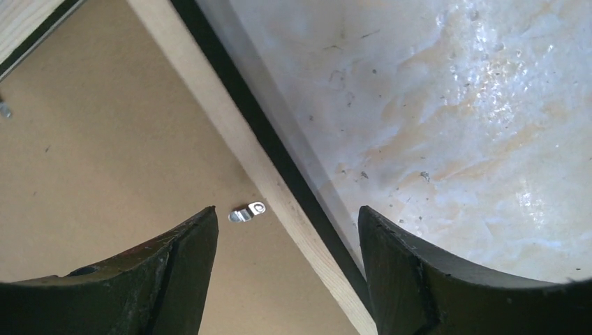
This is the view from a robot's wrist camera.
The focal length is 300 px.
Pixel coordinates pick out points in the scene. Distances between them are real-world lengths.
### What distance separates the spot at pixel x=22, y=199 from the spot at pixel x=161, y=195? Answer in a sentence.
It's about 0.117 metres.

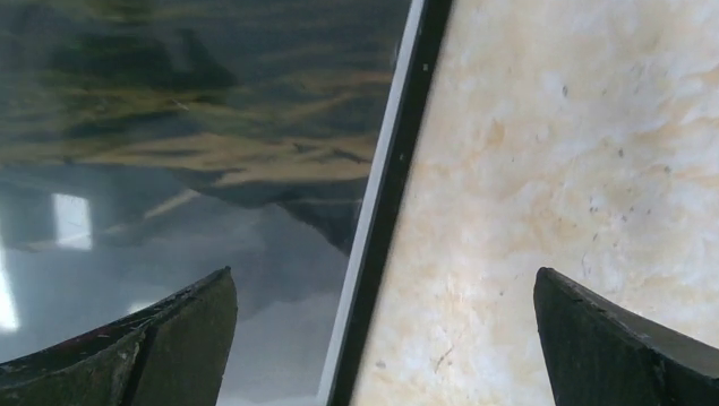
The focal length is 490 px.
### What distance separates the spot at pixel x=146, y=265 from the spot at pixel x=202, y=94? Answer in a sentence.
It's about 0.125 metres.

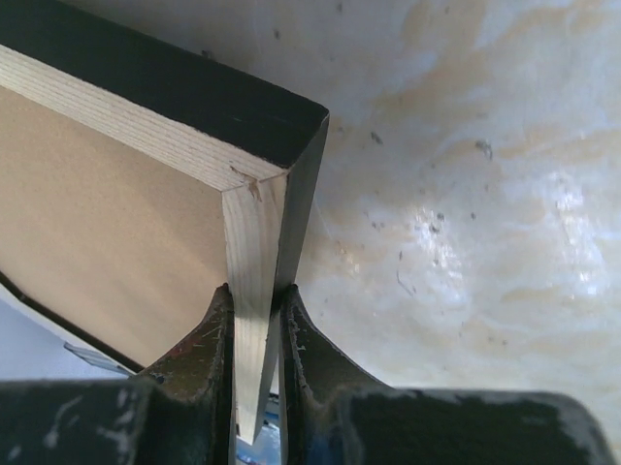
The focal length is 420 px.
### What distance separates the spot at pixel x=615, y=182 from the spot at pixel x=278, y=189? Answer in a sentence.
It's about 0.087 metres.

